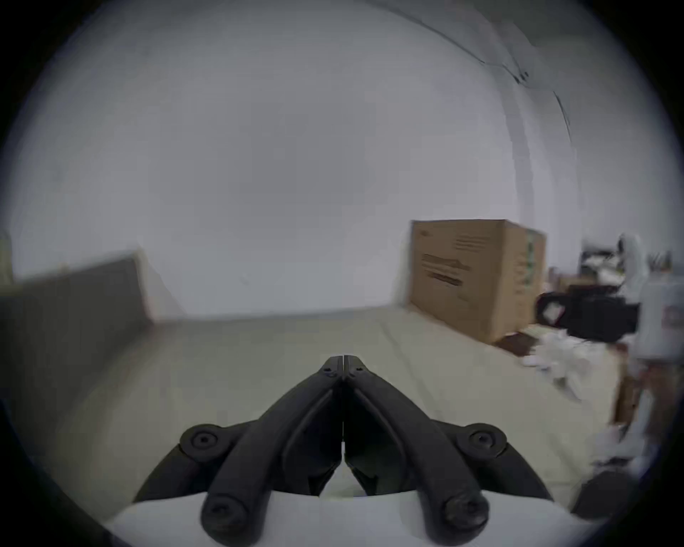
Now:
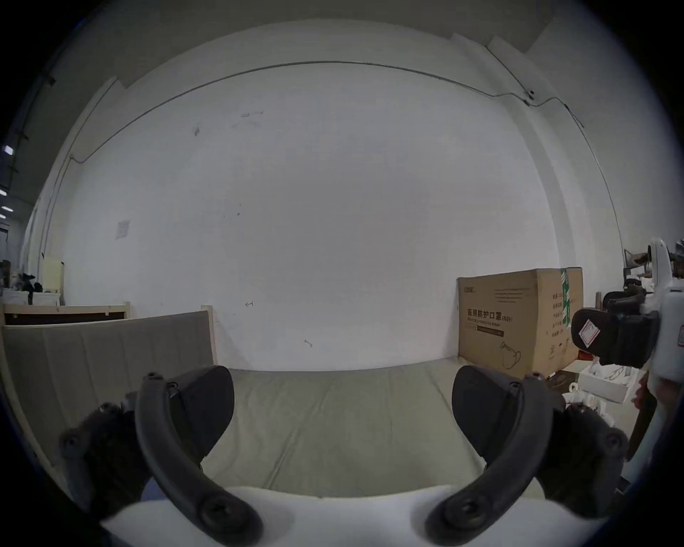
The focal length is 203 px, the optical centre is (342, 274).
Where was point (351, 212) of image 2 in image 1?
[300, 138]
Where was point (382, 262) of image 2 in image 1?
[331, 195]
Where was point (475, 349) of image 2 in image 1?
[428, 297]
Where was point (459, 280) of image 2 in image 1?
[413, 222]
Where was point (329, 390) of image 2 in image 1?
[268, 338]
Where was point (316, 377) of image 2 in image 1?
[255, 323]
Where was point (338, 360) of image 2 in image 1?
[280, 303]
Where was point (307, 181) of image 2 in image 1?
[254, 104]
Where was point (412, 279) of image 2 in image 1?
[363, 216]
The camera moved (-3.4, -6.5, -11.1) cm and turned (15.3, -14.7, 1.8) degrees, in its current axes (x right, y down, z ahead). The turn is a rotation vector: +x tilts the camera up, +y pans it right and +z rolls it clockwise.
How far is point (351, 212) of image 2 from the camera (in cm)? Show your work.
In image 1: (300, 138)
Lens distortion: too large to triangulate
Depth ≈ 114.9 cm
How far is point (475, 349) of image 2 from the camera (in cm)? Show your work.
In image 1: (428, 297)
Lens distortion: too large to triangulate
Depth ≈ 93.4 cm
